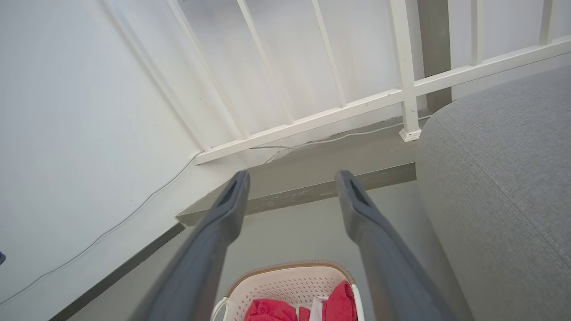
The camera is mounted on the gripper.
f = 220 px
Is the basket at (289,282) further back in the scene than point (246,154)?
Nope
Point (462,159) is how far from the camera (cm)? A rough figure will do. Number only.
30
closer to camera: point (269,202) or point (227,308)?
point (227,308)
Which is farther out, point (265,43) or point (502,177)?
point (265,43)
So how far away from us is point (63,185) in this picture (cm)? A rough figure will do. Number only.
72
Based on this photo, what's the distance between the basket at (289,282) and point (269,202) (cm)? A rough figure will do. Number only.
39
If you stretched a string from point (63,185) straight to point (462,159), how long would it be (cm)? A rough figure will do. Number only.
111
